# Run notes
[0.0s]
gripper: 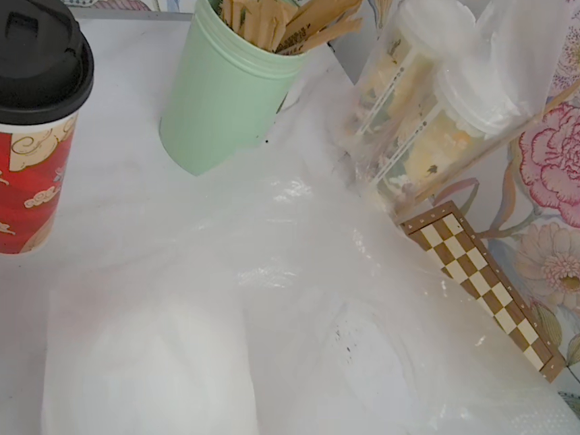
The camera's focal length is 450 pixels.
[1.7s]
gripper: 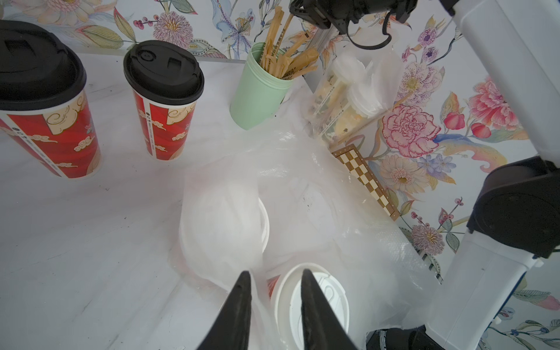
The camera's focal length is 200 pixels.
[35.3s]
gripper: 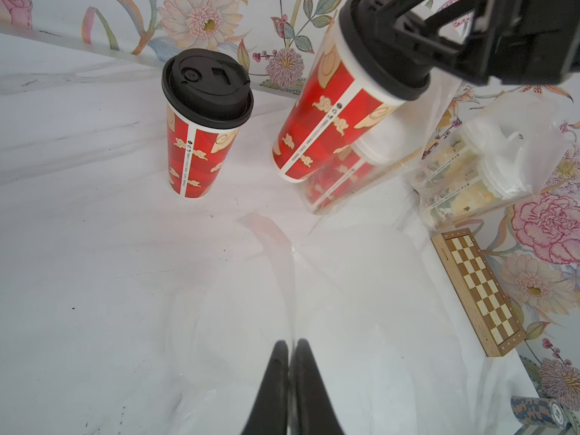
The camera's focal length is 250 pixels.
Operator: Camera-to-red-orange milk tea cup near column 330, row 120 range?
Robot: In this image, the depth of the red-orange milk tea cup near column 330, row 120 is roughly 265 millimeters.
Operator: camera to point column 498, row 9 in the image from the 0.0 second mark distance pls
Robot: Measured from the camera, point column 498, row 9 in the image from the 0.0 second mark is 466 millimeters away.
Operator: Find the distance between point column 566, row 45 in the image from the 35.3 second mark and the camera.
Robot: The depth at point column 566, row 45 in the image from the 35.3 second mark is 125 millimeters.
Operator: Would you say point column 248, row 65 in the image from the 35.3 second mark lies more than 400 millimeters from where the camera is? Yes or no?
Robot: Yes
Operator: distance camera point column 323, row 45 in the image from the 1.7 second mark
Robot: Point column 323, row 45 in the image from the 1.7 second mark lies at roughly 708 millimeters from the camera.
